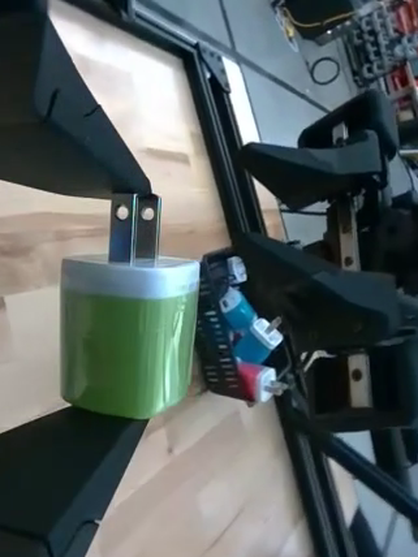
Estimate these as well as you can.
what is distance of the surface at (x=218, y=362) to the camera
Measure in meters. Estimated at 0.421 m.
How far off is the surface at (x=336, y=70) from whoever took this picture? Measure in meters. Estimated at 4.836 m.
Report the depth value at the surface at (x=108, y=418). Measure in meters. The depth is 0.093 m.
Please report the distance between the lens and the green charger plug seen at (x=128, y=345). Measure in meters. The depth is 0.087 m.
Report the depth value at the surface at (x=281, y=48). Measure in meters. Roughly 3.698 m from the viewpoint.
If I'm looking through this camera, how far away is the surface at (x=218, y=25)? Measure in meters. The depth is 2.737 m.
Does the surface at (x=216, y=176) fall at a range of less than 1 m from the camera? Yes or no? Yes
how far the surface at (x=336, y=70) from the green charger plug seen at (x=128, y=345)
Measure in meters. Around 5.556 m, point to point.
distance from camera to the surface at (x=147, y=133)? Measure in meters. 0.460 m.
